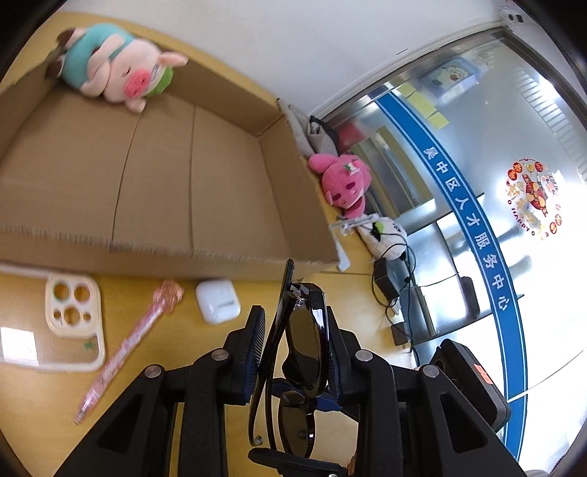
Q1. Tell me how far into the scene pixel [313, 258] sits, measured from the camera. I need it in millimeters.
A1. Approx. 330 millimeters.

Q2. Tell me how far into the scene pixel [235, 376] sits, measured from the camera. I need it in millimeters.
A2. Approx. 70 millimeters.

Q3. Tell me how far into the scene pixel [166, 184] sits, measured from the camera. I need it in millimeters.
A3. Approx. 226 millimeters.

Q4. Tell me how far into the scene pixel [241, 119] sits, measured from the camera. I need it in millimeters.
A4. Approx. 397 millimeters.

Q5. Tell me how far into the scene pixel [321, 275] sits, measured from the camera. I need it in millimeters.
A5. Approx. 416 millimeters.

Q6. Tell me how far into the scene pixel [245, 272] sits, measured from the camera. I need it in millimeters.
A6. Approx. 215 millimeters.

